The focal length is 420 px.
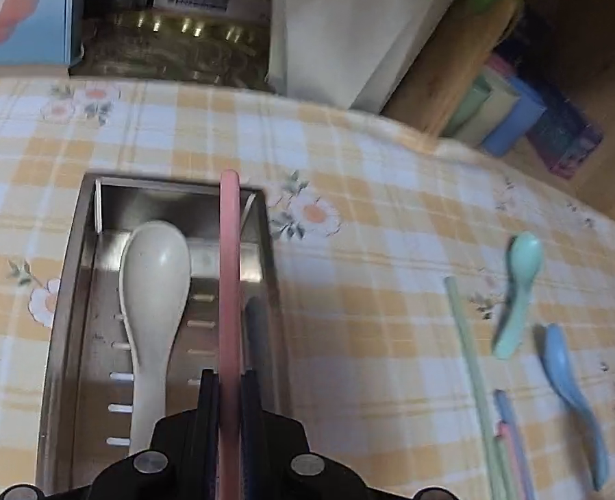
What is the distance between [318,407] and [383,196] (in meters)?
0.188

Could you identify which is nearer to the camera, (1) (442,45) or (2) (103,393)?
(2) (103,393)

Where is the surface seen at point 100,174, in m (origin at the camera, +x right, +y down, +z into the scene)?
(-0.105, -0.040, 0.196)

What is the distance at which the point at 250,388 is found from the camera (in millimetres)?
110

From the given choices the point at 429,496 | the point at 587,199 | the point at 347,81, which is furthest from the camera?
the point at 587,199

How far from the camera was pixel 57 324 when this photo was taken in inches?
5.60

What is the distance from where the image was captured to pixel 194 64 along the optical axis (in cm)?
41.7

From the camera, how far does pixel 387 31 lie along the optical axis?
1.026 feet

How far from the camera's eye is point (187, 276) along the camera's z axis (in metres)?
0.208

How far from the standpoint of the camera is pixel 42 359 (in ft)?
0.541

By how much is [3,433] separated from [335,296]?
0.198 metres

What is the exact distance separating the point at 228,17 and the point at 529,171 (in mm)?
491

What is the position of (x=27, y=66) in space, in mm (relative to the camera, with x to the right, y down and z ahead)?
(-273, -194, 329)

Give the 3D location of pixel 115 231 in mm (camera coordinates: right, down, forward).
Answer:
(-108, -11, 222)

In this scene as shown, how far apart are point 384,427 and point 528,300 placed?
174 mm

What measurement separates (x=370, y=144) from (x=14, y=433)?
1.111 ft

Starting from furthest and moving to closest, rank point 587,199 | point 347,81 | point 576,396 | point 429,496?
point 587,199 > point 347,81 > point 576,396 > point 429,496

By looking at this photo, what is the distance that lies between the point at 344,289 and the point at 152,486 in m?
0.203

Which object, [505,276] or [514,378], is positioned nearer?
[514,378]

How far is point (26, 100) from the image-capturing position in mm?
265

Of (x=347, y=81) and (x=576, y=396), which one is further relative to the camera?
(x=347, y=81)

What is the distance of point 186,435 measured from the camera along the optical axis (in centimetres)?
8.7

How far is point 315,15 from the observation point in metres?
0.314
